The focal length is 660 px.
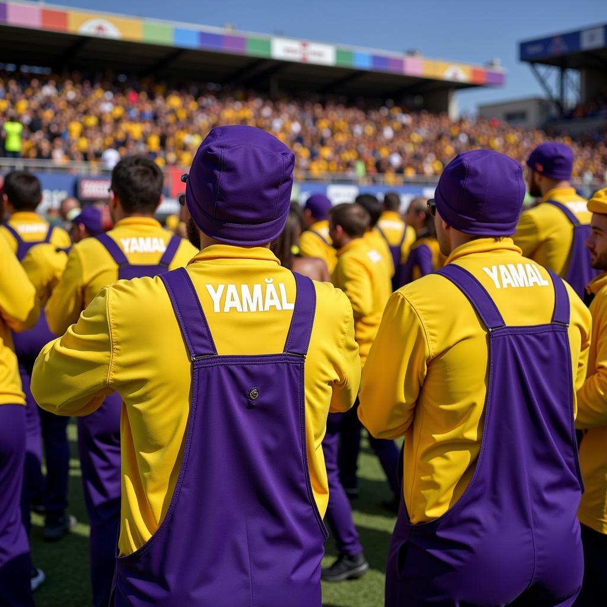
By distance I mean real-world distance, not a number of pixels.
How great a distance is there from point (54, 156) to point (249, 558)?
672 inches

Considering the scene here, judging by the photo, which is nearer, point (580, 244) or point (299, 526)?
point (299, 526)

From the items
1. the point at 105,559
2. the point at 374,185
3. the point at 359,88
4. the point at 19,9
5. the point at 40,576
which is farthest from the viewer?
the point at 359,88

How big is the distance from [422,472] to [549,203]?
2.50 metres

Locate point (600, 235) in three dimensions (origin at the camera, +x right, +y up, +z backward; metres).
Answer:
(1.19, 0.27, -2.63)

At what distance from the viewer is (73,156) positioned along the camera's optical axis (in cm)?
1769

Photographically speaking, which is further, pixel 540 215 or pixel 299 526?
pixel 540 215

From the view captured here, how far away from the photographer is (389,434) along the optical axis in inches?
82.2

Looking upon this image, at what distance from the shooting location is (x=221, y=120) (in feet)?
81.5

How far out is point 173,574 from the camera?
5.11 feet

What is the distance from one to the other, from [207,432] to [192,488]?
139 millimetres

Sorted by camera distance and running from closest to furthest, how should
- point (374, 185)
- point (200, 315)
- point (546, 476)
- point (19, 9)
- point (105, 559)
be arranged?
point (200, 315), point (546, 476), point (105, 559), point (374, 185), point (19, 9)

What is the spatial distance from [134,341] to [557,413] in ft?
4.11

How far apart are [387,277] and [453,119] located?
33920 mm

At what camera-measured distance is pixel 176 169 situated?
639 inches

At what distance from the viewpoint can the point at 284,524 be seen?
1.66m

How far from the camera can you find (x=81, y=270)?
2975mm

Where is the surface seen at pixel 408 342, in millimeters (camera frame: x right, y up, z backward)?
(307, -116, -1926)

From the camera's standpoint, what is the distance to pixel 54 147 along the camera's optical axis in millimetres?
17672

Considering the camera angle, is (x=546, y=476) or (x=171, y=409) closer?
(x=171, y=409)

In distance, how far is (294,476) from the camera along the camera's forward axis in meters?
1.68

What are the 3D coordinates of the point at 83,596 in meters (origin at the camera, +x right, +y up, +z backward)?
(-1.17, -1.55, -3.48)

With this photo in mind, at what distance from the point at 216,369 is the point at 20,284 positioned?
147 centimetres
